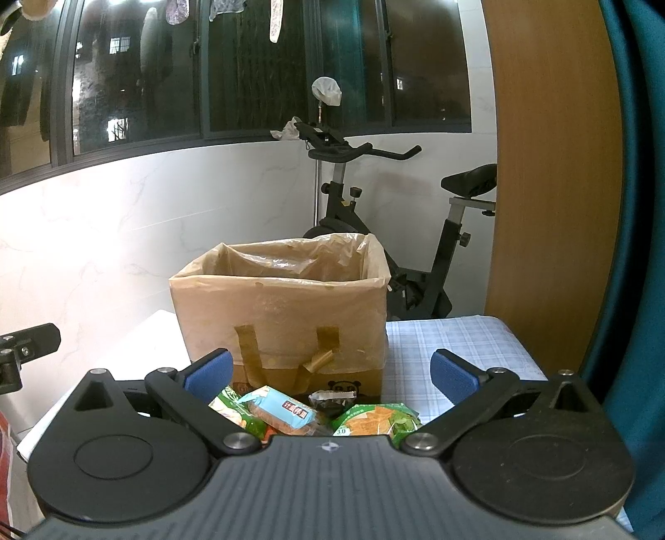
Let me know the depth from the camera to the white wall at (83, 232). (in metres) 0.937
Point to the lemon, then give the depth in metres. No lemon visible
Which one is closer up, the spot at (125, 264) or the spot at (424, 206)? spot at (125, 264)
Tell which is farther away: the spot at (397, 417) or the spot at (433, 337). spot at (433, 337)
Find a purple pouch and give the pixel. Not visible
